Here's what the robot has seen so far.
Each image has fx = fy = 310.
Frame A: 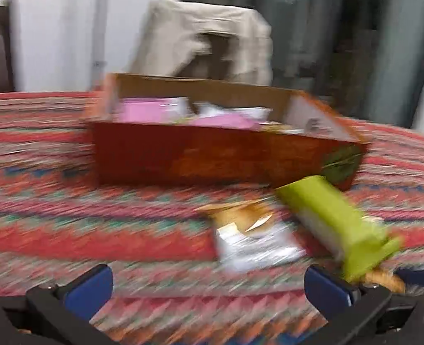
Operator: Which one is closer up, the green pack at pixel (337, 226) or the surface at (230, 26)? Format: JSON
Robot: {"estimate": "green pack at pixel (337, 226)"}
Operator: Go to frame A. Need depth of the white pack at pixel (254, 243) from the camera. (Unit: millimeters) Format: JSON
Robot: {"estimate_mm": 249}
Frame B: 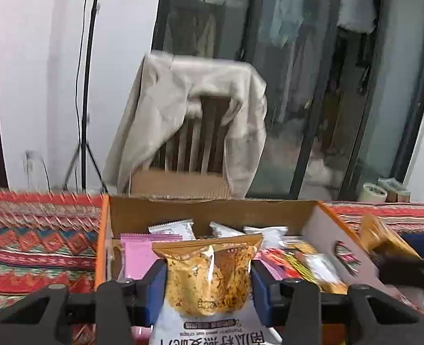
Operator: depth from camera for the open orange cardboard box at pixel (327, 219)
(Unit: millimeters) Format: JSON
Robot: {"estimate_mm": 447}
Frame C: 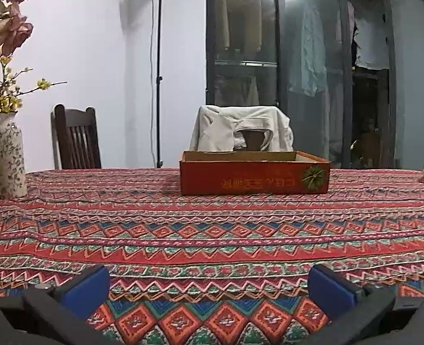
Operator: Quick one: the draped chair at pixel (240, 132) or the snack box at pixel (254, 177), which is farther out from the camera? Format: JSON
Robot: {"estimate": "draped chair"}
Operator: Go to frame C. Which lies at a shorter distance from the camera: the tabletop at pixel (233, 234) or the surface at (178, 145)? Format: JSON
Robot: {"estimate": "tabletop at pixel (233, 234)"}
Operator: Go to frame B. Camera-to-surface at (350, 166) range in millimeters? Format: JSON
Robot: {"estimate_mm": 2401}
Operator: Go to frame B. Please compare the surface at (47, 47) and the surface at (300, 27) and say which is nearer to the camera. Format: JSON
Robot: {"estimate": "surface at (47, 47)"}
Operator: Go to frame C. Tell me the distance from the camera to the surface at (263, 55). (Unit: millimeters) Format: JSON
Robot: {"estimate_mm": 2360}
